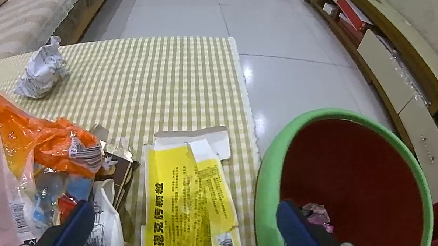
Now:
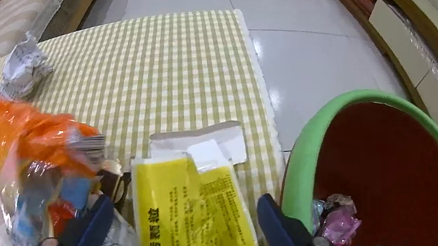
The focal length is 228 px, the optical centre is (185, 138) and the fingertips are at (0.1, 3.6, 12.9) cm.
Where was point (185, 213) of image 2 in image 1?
[184, 185]
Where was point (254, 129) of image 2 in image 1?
[238, 135]
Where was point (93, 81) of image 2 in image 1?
[106, 87]
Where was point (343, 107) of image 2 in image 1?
[310, 120]
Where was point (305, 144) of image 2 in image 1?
[274, 148]
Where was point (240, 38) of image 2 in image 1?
[231, 62]
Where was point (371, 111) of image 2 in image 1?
[339, 127]
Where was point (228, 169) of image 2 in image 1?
[216, 161]
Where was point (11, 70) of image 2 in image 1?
[35, 68]
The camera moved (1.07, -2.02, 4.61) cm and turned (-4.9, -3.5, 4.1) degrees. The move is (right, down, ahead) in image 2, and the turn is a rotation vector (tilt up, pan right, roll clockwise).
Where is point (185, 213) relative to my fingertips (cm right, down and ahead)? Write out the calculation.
Match in image 1: (184, 185)
Lens distortion: small
Without the rotation = (184, 185) rotated by (4.9, 3.5, -4.1) degrees = (200, 165)
Parallax in y = 165 − 213 = -48 px
Pixels from centre = 165 − 138 = 27 px
Depth = (focal length × move down − pixels from centre × move ahead) / parallax = (228 × (-2.02) − 27 × 4.61) / (-48) = (-460.56 − 124.47) / (-48) = -585.03 / (-48) = 12.2 cm
Right of the camera ≈ 0.0 cm
Down from the camera ≈ 4.2 cm
Offset = (right, down, depth) − fingertips = (0.0, 4.2, 12.2) − (0.1, 3.6, 12.9) = (-0.1, 0.6, -0.7) cm
Between the fingers? yes
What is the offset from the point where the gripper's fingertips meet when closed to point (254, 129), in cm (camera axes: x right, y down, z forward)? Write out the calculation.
Match in image 1: (238, 135)
Lens distortion: small
Without the rotation = (238, 135) rotated by (4.9, 3.5, -4.1) degrees = (252, 111)
Parallax in y = 111 − 129 = -18 px
Pixels from centre = 111 − 138 = -27 px
Depth = (focal length × move down − pixels from centre × move ahead) / parallax = (228 × (-2.02) − (-27) × 4.61) / (-18) = (-460.56 − (-124.47)) / (-18) = -336.09 / (-18) = 18.7 cm
Right of the camera ≈ 5.9 cm
Down from the camera ≈ -0.7 cm
Offset = (right, down, depth) − fingertips = (5.9, -0.7, 18.7) − (0.1, 3.6, 12.9) = (5.8, -4.3, 5.8) cm
Between the fingers? no
